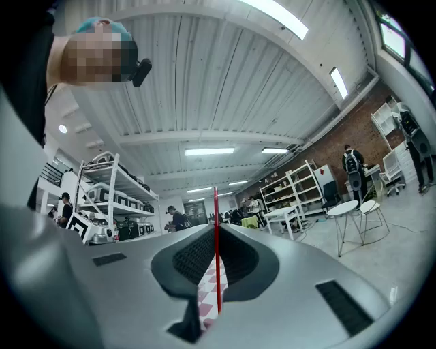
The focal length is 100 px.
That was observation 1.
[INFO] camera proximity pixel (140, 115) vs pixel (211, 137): pixel (140, 115)
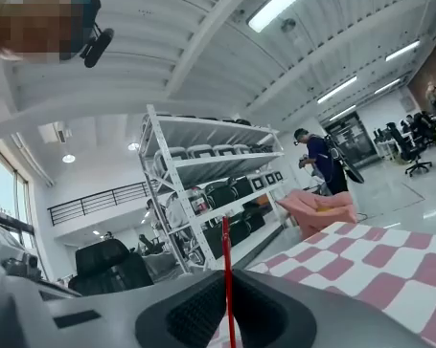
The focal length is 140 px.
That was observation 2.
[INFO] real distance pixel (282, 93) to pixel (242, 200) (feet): 11
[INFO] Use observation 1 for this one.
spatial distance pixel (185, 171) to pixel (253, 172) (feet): 12
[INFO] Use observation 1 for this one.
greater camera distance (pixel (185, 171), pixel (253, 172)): pixel (253, 172)
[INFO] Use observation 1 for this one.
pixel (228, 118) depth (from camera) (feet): 7
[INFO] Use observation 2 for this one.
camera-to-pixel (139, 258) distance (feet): 3
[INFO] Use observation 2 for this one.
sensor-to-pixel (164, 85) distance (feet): 6
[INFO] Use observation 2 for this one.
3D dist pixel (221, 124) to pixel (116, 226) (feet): 23
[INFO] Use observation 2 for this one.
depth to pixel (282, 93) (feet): 11
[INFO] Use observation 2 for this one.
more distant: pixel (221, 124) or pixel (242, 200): pixel (221, 124)
